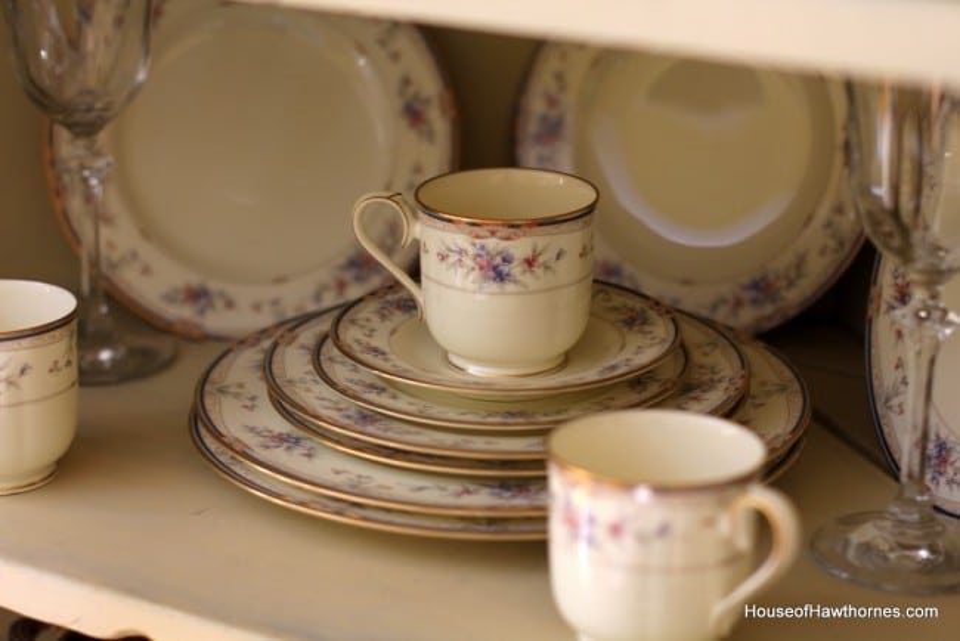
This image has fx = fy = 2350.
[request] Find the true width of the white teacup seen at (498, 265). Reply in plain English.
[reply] Edge to edge, the white teacup seen at (498, 265) spans 9.3 cm.
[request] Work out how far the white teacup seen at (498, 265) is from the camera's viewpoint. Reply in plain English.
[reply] The estimated depth of the white teacup seen at (498, 265) from the camera is 99.6 cm.
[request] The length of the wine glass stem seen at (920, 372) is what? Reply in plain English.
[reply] The true length of the wine glass stem seen at (920, 372), not its pixel size, is 10.2 cm.
